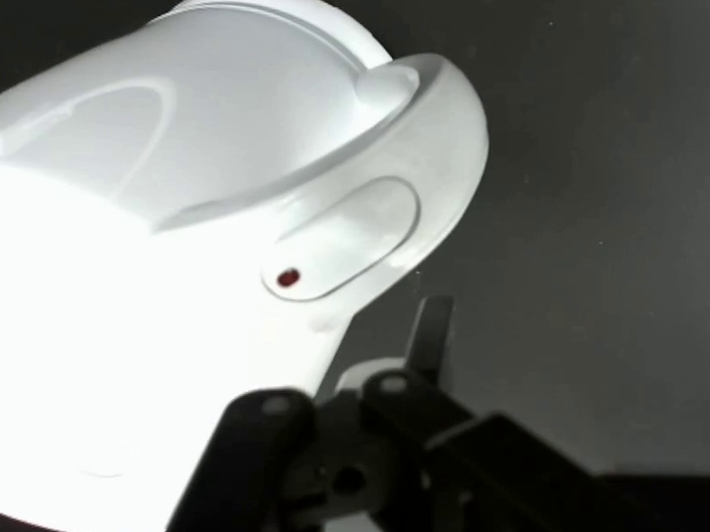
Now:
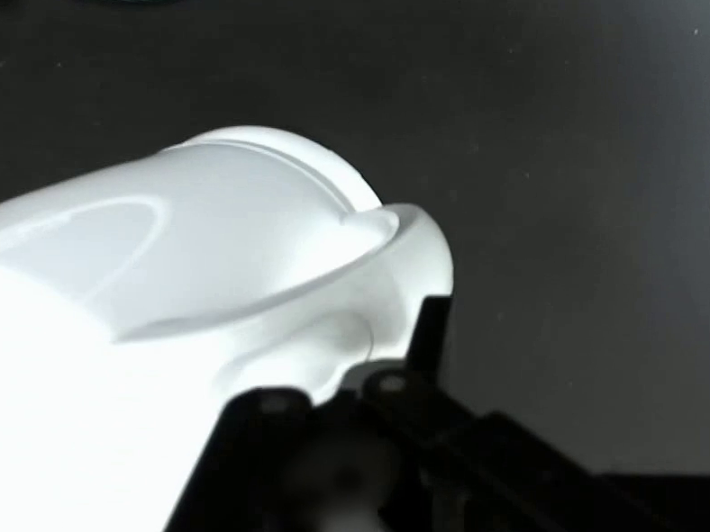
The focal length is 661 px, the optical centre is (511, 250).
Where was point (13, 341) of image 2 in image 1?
[48, 243]
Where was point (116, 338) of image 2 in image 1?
[154, 227]
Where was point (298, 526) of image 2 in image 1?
on the gripper
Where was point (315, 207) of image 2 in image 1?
[326, 70]
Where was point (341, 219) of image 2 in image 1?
[355, 80]
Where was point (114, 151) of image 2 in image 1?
[101, 26]
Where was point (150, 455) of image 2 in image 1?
[210, 343]
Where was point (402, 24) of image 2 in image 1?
out of view
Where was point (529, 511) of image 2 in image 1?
on the gripper
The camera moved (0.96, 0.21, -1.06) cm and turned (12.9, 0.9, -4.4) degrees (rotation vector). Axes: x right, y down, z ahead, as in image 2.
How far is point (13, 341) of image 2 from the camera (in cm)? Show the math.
Match in image 1: (48, 243)
Lens distortion: small
Without the rotation = (48, 243) rotated by (-12.9, -0.9, 4.4) degrees = (20, 357)
Parallax in y = 357 − 341 = 16 px
Pixels from centre = 357 − 250 = 107 px
Depth = (focal length × move down − pixels from centre × move ahead) ÷ parallax = (661 × 0.21 − 107 × (-1.06)) ÷ 16 = (138.81 − (-113.42)) ÷ 16 = 252.23 ÷ 16 = 15.8 cm
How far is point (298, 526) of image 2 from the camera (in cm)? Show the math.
Match in image 1: it moves with the camera, so can't triangulate
Estimated depth ≈ 10.6 cm
